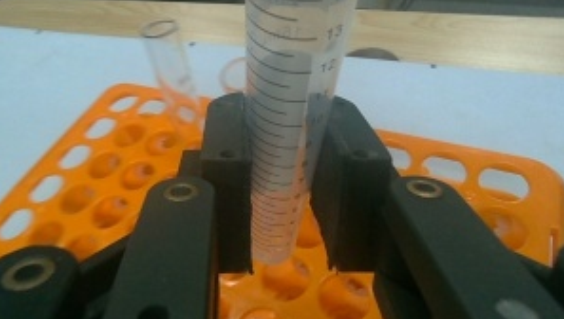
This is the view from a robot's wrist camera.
From the viewpoint of this photo, the spot at pixel column 392, row 318 is 7.7 centimeters away.
The photo places the tube located at column 293, row 95 at a depth of 7.6 centimeters.
Relative to the camera, the spot at pixel column 422, row 8 sits at a depth of 149.9 centimeters.
The real-world distance between the spot at pixel column 536, row 171 and the tube located at column 293, row 95 is approximately 14.2 centimeters.
